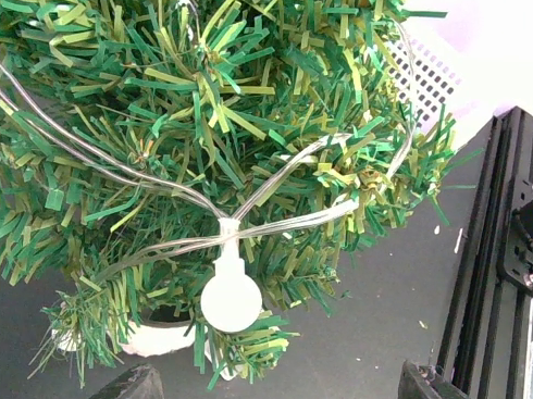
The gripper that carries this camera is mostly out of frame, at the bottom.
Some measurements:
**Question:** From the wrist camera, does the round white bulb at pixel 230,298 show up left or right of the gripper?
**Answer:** left

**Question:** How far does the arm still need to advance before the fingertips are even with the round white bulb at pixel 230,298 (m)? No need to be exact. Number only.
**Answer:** 0.02

